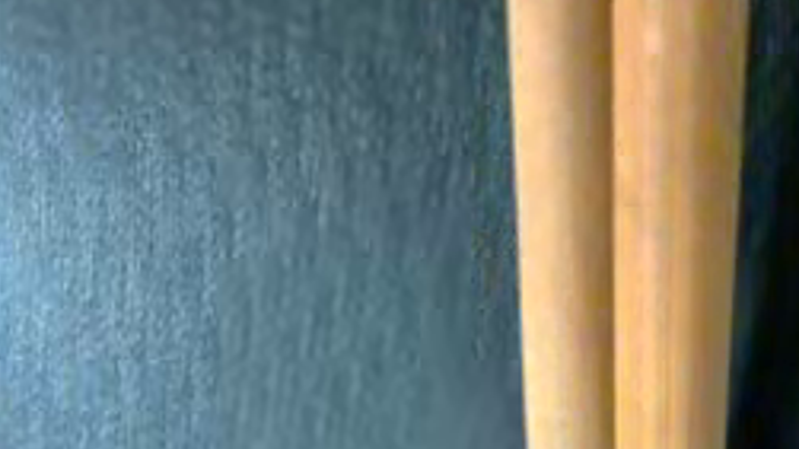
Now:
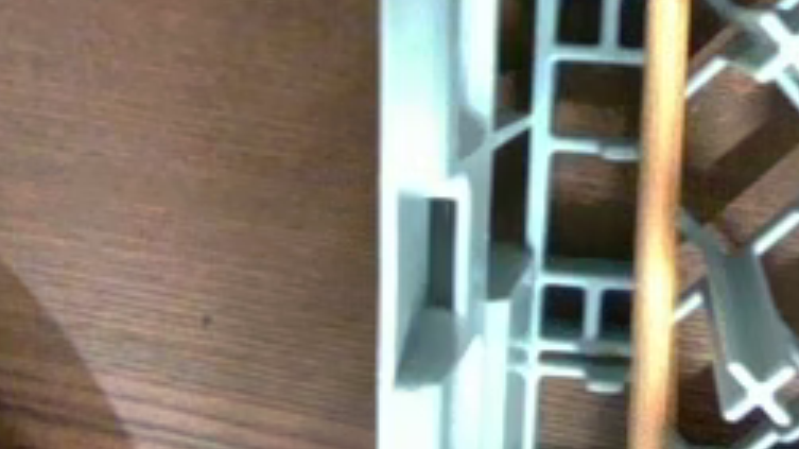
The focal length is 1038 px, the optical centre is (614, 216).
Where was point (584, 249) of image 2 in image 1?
out of view
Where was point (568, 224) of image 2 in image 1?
out of view
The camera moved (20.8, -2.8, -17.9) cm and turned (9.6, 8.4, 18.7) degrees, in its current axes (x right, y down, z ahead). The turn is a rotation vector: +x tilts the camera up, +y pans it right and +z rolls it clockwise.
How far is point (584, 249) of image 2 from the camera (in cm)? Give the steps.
Match in image 1: out of view, so can't triangulate
Estimated depth ≈ 24.6 cm
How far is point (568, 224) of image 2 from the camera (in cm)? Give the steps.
Match in image 1: out of view, so can't triangulate
Estimated depth ≈ 24.5 cm
